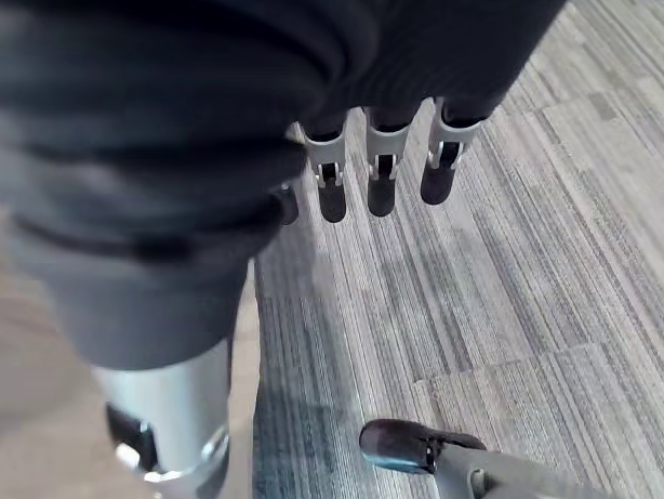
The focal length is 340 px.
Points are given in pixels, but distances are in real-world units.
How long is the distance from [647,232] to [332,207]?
69.0 centimetres

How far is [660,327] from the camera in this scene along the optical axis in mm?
550

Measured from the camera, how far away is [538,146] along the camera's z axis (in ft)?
2.361

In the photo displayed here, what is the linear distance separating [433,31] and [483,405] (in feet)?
1.957

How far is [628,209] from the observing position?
0.636m

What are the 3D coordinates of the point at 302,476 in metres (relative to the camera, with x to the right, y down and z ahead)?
(-0.048, 0.369, 0.541)

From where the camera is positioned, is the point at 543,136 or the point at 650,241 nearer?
the point at 650,241

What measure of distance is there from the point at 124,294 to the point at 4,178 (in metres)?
0.027

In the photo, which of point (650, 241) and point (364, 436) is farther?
point (650, 241)

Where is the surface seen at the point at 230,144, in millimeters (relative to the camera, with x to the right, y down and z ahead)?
(-19, -19, 63)

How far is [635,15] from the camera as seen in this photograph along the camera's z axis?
0.818m

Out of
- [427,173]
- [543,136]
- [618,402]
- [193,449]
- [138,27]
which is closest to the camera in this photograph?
[138,27]

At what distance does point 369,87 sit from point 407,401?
1.870 ft

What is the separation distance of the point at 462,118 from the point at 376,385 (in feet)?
1.753

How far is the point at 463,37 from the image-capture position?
0.076 metres

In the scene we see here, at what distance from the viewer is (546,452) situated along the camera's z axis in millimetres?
506

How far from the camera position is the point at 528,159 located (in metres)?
0.711

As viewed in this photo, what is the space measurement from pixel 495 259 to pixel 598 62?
52.8 cm

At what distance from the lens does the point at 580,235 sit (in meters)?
0.631

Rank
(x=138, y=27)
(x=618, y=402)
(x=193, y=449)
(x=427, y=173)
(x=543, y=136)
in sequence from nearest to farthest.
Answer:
(x=138, y=27)
(x=193, y=449)
(x=427, y=173)
(x=618, y=402)
(x=543, y=136)

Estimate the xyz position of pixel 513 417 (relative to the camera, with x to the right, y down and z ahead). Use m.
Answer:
(0.279, 0.259, 0.532)

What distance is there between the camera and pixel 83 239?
6.1 centimetres
